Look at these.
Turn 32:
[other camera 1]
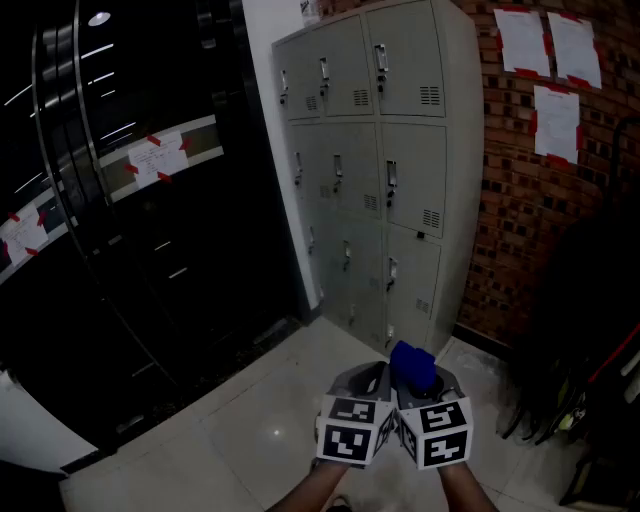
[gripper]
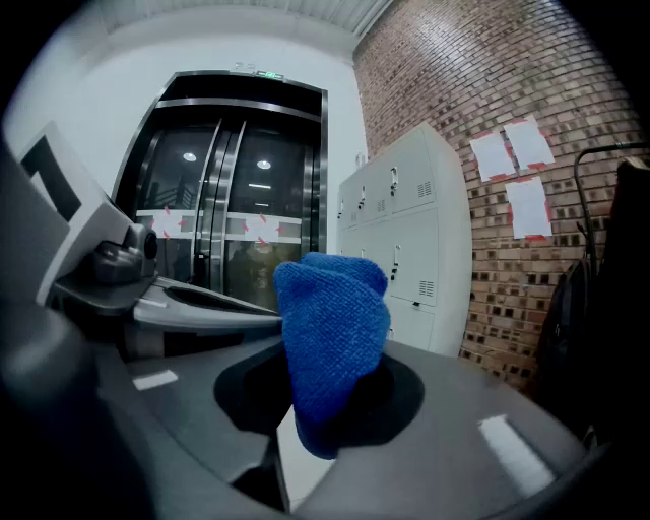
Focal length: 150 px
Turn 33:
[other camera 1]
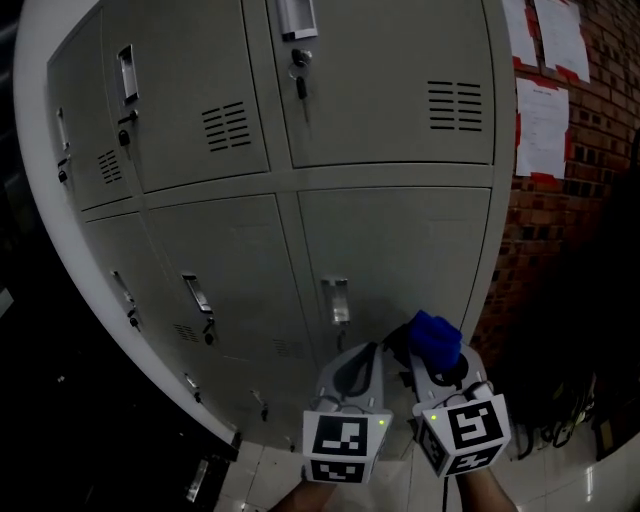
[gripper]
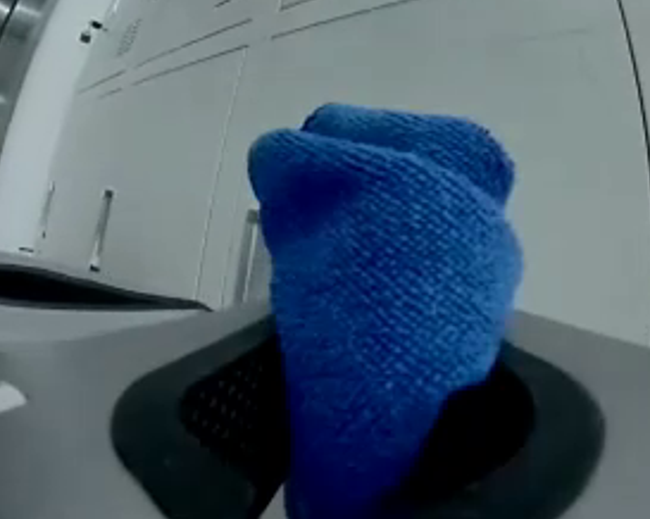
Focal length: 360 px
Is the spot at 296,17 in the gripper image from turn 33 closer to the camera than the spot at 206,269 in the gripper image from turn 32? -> yes
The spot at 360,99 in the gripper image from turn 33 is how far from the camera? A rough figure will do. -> 21 centimeters
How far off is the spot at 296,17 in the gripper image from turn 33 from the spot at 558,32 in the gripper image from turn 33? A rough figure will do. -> 21 centimeters
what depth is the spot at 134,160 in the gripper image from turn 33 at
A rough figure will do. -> 39 centimeters
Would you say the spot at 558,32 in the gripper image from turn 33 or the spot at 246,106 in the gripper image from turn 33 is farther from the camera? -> the spot at 246,106 in the gripper image from turn 33
